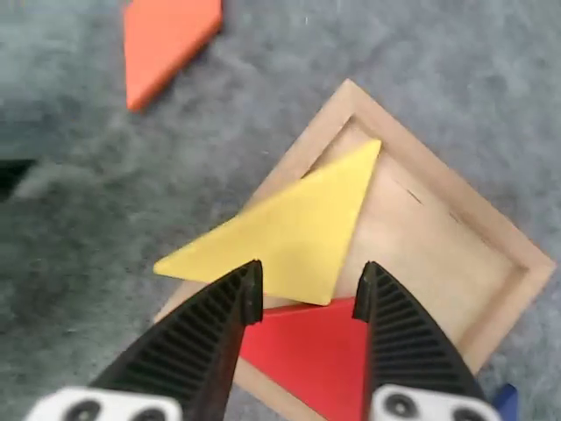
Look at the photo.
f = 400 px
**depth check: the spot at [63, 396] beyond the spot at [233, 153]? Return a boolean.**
False

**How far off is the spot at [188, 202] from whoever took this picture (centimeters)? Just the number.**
17.4

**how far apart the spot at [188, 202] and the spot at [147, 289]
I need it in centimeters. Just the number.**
4.1

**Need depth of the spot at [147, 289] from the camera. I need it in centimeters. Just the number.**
17.0

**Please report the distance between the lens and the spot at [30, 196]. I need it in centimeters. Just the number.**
16.3

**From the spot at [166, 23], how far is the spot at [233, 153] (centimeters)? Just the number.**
5.8

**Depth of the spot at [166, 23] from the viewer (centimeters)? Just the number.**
15.7

